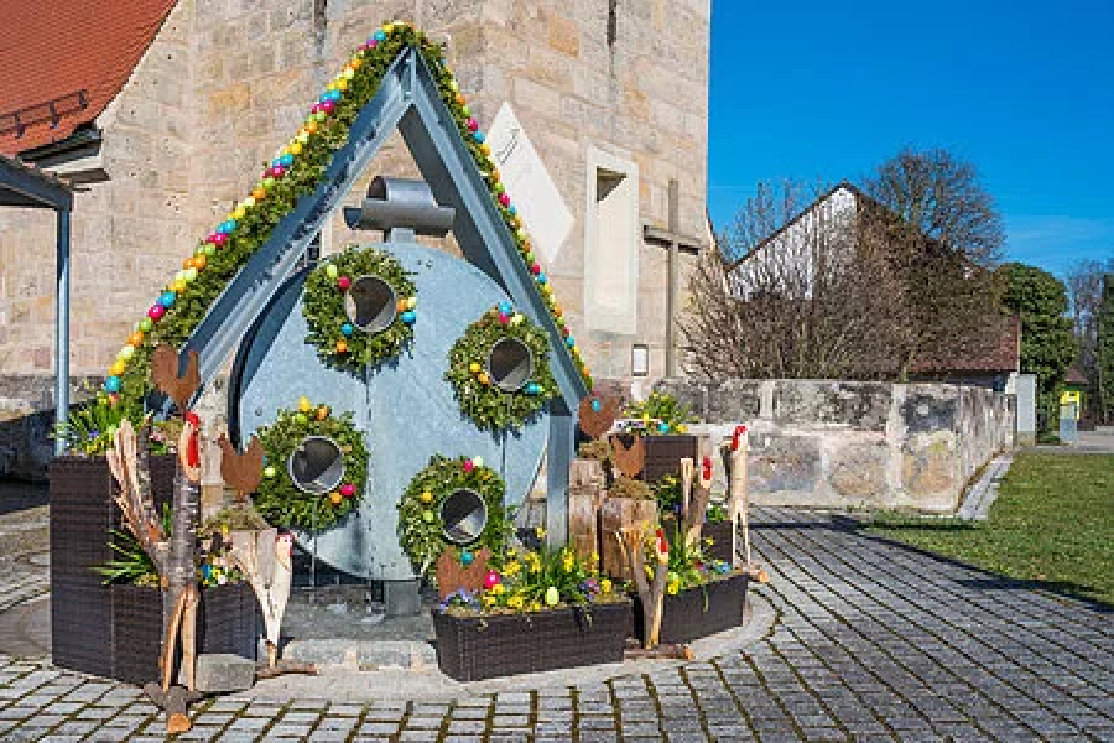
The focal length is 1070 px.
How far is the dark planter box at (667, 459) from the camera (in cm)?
562.9
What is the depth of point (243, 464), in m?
4.008
